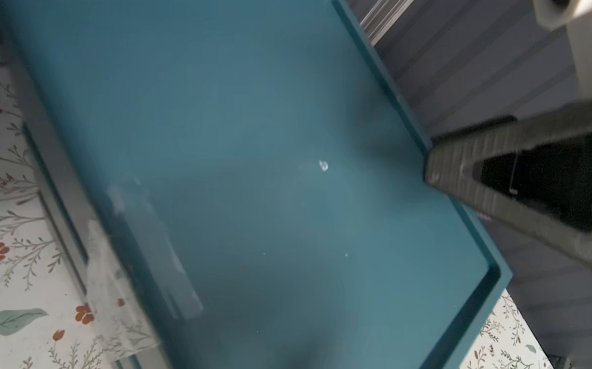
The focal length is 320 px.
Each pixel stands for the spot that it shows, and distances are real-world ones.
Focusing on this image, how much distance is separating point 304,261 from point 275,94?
0.073m

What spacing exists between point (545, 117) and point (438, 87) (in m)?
0.591

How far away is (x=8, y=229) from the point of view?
253 millimetres

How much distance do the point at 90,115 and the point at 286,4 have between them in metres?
0.133

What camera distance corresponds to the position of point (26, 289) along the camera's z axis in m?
0.242

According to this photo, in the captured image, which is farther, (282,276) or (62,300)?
(62,300)

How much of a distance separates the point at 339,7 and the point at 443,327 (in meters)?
0.196

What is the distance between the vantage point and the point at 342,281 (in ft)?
0.444

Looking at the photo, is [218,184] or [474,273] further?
[474,273]

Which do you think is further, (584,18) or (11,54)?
(584,18)

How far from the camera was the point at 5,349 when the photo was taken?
22.0 cm

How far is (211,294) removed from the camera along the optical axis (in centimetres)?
10.0

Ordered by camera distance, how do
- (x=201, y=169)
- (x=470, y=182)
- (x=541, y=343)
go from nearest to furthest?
1. (x=201, y=169)
2. (x=470, y=182)
3. (x=541, y=343)

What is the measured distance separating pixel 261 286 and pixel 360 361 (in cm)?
5.2

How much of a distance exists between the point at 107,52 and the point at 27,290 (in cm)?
23.1

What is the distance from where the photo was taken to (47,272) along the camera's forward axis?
0.833 ft

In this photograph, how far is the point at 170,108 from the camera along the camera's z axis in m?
0.118

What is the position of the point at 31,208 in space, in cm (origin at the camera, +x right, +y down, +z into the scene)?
(-22.8, 1.9, 26.8)

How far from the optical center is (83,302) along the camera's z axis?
10.14 inches

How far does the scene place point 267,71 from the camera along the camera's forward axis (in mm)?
157

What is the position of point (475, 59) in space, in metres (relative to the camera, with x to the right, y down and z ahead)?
(0.318, -0.205, 0.618)

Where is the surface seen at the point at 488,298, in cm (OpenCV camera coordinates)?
(11.1, 6.2, 18.9)

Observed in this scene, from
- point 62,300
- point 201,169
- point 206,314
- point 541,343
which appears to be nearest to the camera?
point 206,314
